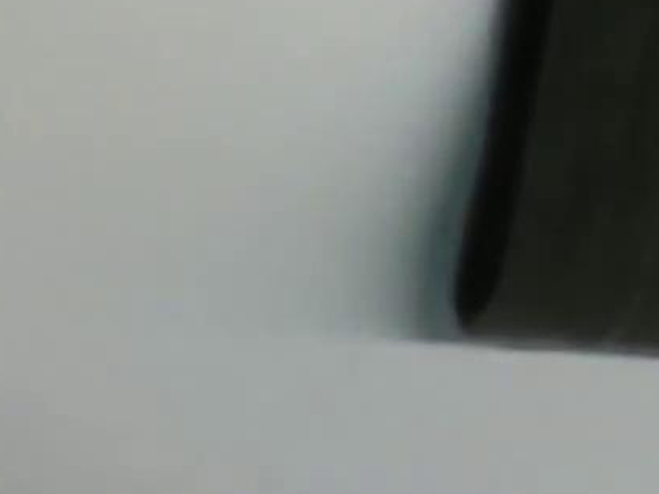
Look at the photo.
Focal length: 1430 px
range the surface at <531, 375> to the surface at <0, 308> (centimetres): 8.6
lens-to-surface at <531, 375> distance (centimetres): 23.9
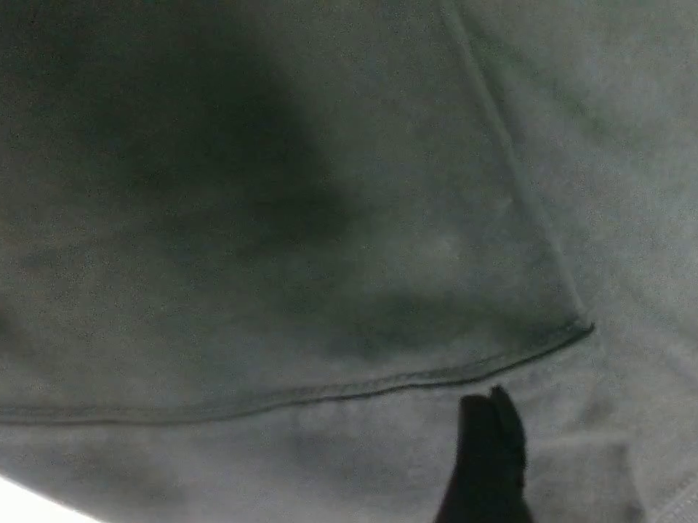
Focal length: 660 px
range the surface at <342, 452> to the surface at <504, 67> (centimetres): 10.5
lens-to-surface at <295, 24> distance (centimetres): 14.3
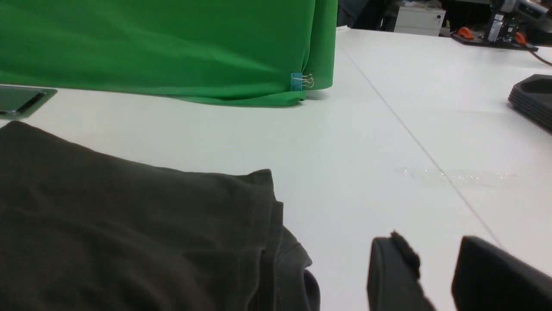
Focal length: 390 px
range the surface at <72, 86> to the surface at <108, 15> (centimetres): 13.3
lens-to-surface at <165, 191> distance (centimetres): 38.8
